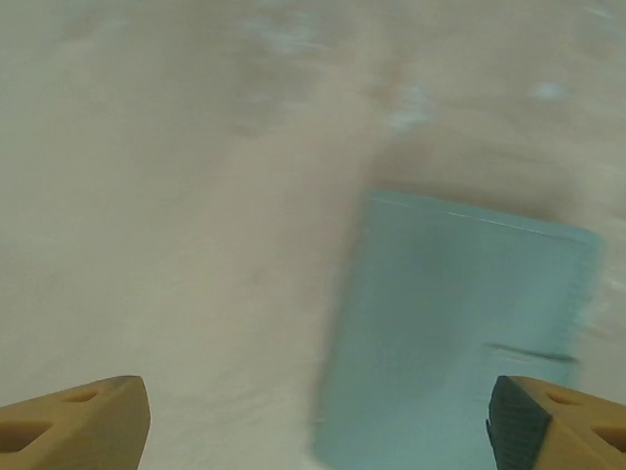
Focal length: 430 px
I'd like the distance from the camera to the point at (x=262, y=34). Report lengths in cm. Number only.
16.3
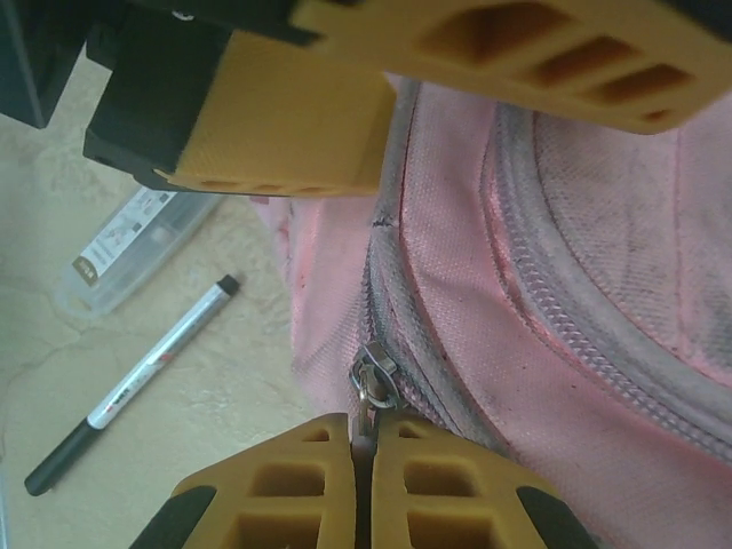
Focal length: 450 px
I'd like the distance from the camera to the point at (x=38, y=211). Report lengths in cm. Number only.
30.4
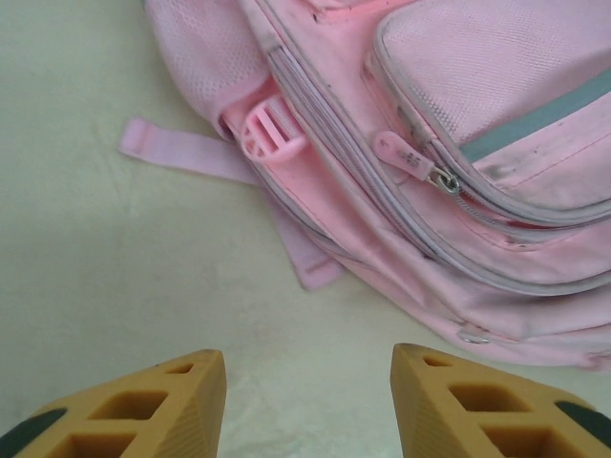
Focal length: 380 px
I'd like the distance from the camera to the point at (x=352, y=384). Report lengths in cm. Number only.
20.3
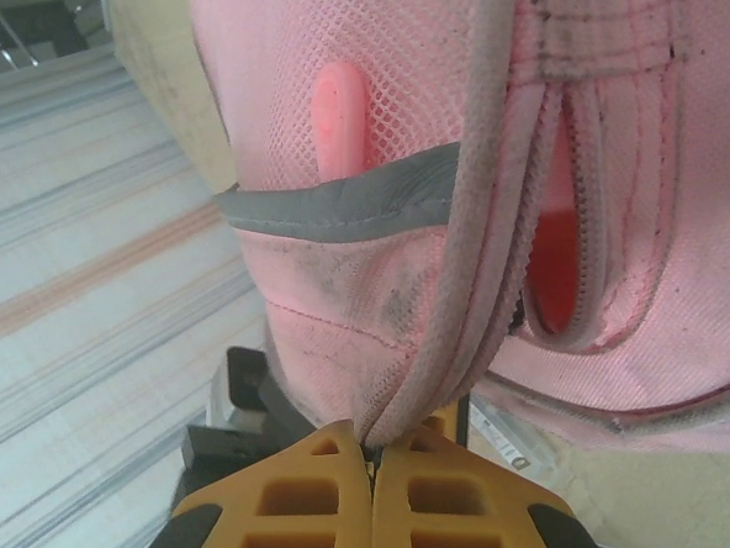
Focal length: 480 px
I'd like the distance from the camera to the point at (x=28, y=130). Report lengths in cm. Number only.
56.9
